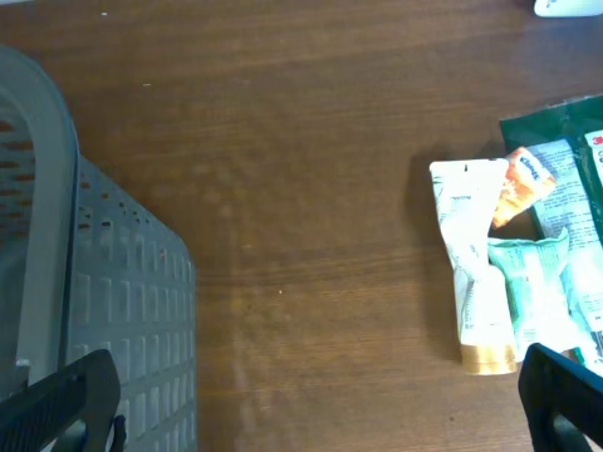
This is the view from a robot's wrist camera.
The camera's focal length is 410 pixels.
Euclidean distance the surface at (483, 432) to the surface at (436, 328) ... 10.7 cm
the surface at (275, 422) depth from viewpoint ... 41.2 cm
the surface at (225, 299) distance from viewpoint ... 44.5 cm
